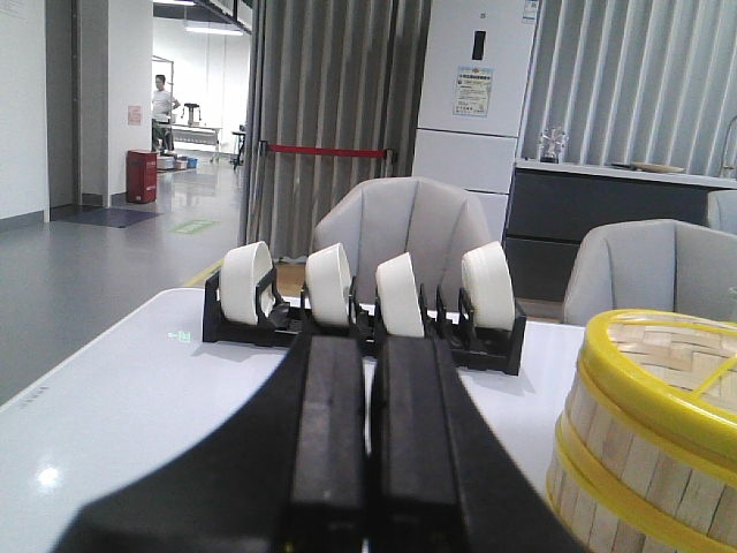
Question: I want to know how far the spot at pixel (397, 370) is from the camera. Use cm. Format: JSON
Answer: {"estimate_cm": 9.6}

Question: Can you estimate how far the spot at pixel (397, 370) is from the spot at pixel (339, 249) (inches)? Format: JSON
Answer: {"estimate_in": 26.0}

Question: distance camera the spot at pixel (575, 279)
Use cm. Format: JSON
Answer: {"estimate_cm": 104.2}

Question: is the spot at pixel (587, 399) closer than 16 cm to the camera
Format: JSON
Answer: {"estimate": false}

